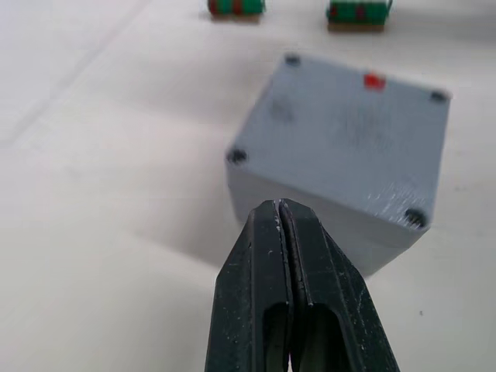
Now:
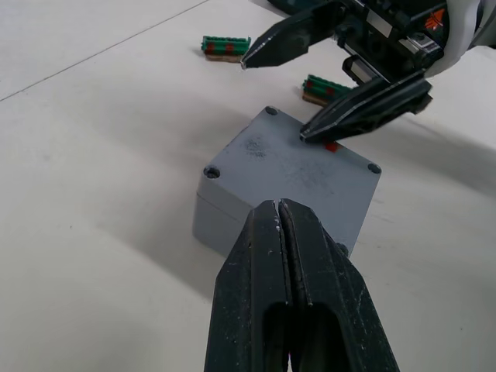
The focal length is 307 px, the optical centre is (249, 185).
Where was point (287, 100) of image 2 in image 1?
[311, 38]
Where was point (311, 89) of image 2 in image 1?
[337, 17]
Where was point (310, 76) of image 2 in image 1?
[332, 2]
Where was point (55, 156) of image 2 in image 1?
[87, 167]
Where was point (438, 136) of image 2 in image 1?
out of view
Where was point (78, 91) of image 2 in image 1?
[93, 94]
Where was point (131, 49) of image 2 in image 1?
[133, 33]
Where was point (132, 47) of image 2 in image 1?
[133, 31]
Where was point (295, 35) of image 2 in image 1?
out of view
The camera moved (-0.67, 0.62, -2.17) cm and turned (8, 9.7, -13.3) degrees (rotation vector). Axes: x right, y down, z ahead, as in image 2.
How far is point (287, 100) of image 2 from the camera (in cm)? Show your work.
In image 1: (311, 38)
Lens distortion: small
With the camera's turn undone = (311, 38) rotated by (-8, -9.7, 13.3) degrees = (282, 101)
Disparity in x = 282 - 287 = -5 px, too small to triangulate
Depth ~ 31.1 cm
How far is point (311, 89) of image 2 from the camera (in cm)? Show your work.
In image 1: (337, 17)
Lens distortion: small
With the camera's turn undone = (337, 17) rotated by (-8, -9.7, 13.3) degrees = (308, 90)
Disparity in x = 308 - 311 = -3 px, too small to triangulate
Depth ~ 28.6 cm
